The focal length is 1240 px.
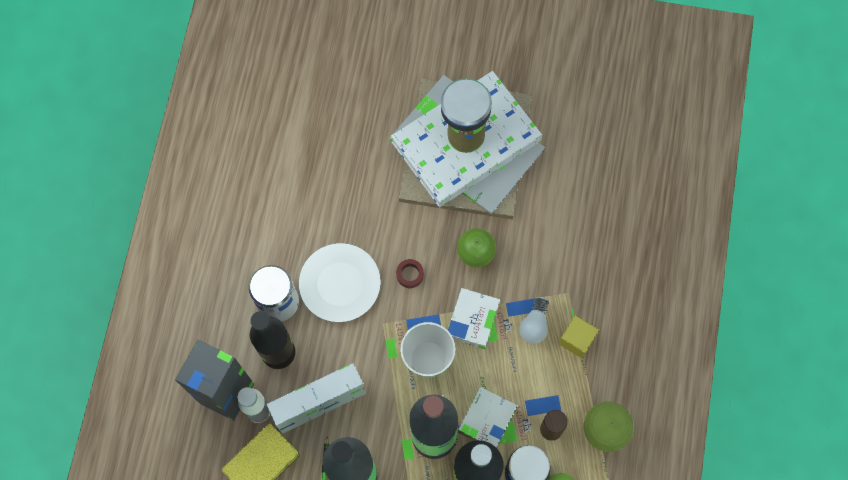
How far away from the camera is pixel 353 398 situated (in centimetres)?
211.7

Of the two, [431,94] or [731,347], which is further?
[731,347]

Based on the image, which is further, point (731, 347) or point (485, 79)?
point (731, 347)

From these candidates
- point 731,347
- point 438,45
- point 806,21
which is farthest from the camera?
point 806,21

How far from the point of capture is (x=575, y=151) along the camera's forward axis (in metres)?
2.260

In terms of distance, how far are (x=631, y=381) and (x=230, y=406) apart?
68.3 cm

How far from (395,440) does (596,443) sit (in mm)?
339

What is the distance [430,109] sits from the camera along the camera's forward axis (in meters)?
2.257

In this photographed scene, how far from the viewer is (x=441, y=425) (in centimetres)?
188.4

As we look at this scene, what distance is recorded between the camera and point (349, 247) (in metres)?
2.196

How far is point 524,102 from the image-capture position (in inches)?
89.33

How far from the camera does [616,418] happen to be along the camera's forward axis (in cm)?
203.4

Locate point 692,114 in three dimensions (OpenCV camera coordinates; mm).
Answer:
(495, -231, 2280)

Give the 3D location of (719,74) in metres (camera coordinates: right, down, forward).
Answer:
(0.550, -0.308, 2.303)

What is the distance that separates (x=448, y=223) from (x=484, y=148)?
0.149m

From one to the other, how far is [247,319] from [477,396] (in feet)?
1.400

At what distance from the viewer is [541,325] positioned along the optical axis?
211.4 centimetres
